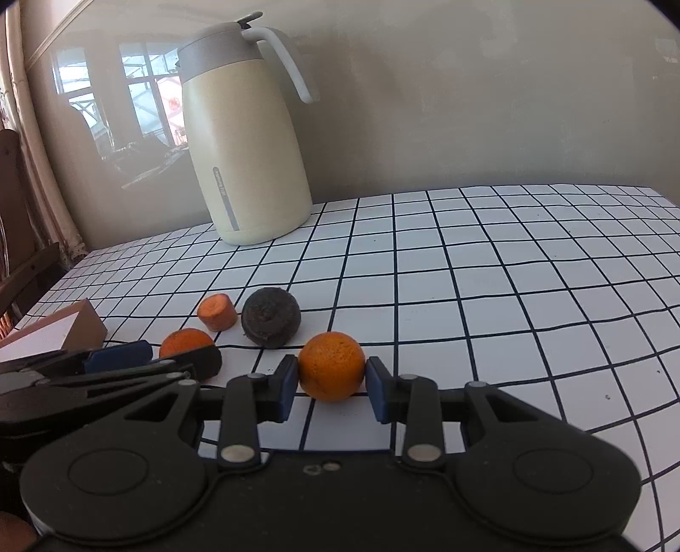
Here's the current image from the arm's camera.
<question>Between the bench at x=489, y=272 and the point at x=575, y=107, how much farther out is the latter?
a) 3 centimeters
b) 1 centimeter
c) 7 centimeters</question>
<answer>c</answer>
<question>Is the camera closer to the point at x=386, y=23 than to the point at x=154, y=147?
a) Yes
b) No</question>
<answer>a</answer>
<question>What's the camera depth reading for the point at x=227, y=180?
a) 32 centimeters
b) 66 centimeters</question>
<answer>a</answer>
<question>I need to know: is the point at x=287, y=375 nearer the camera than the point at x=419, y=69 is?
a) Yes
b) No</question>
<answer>a</answer>
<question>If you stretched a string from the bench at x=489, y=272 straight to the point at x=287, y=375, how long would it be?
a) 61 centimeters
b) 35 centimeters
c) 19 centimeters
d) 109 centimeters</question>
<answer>c</answer>
